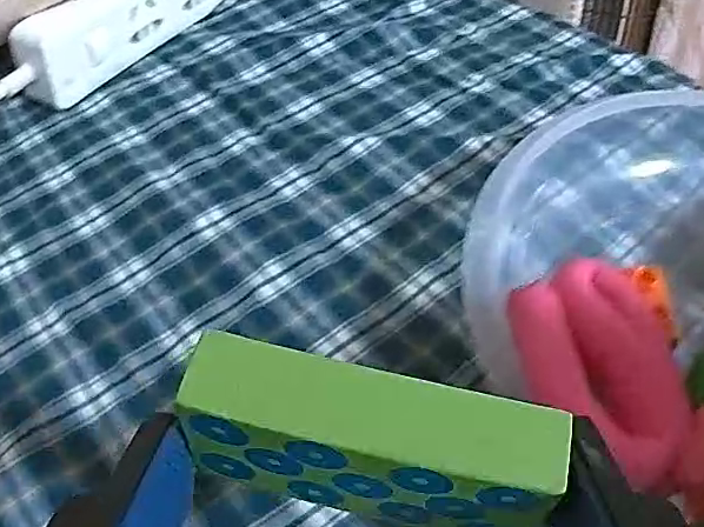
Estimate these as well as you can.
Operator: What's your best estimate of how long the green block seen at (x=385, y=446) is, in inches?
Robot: Around 2.3 inches, longest side.
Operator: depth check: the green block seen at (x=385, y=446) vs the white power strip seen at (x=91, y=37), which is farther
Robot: My answer is the white power strip.
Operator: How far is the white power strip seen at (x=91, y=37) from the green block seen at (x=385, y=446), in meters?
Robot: Roughly 0.306 meters.
